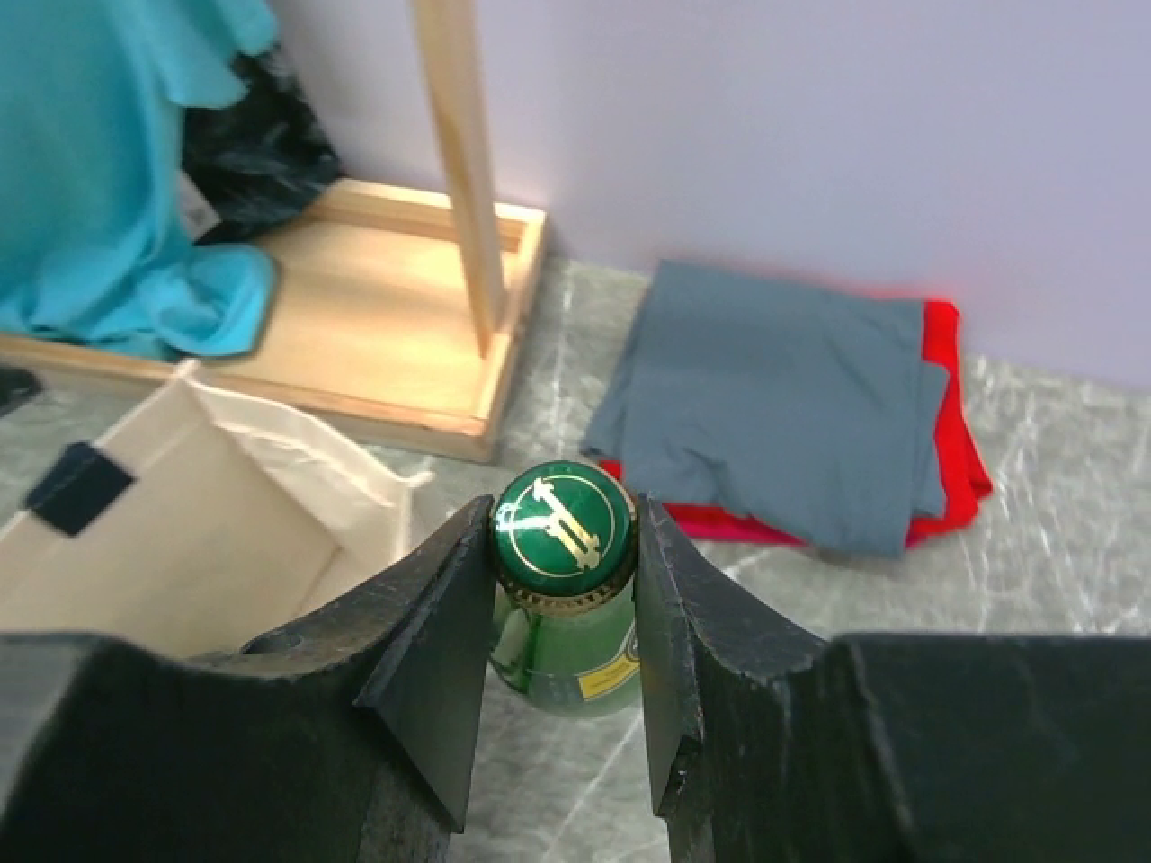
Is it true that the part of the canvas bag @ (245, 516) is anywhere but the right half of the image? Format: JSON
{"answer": "yes"}
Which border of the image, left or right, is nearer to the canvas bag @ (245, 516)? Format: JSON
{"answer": "left"}
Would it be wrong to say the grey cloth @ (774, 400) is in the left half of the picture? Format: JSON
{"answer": "yes"}
